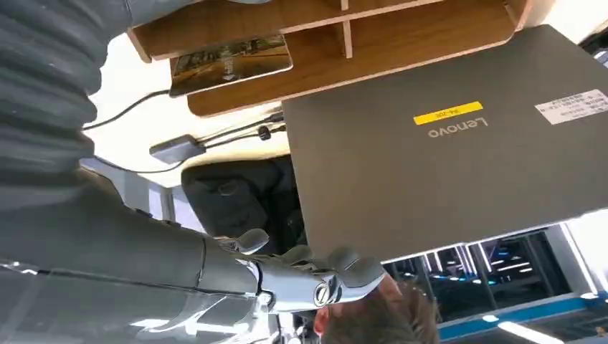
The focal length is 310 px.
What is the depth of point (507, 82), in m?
0.364
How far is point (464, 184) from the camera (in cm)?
30.0
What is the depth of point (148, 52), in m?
0.157
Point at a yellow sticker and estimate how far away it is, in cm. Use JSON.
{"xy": [447, 112], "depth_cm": 35.6}
